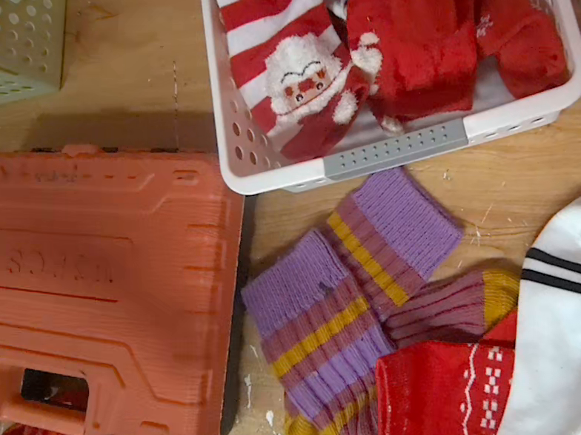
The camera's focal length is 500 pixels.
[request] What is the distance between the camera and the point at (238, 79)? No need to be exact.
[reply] 33 centimeters
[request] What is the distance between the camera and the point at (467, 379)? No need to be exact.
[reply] 29 centimeters
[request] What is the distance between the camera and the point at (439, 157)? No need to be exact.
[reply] 33 centimeters
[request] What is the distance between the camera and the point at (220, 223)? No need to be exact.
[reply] 35 centimeters
